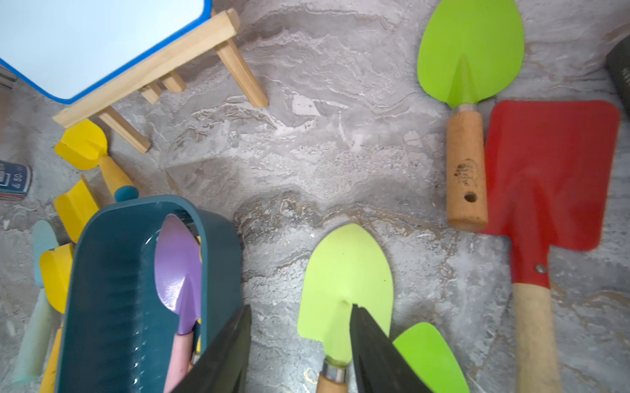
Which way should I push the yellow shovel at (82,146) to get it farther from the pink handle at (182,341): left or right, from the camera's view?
left
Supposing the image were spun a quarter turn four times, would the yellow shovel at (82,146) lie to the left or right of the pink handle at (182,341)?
left
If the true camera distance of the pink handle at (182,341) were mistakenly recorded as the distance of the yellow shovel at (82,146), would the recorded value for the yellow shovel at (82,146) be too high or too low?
too low
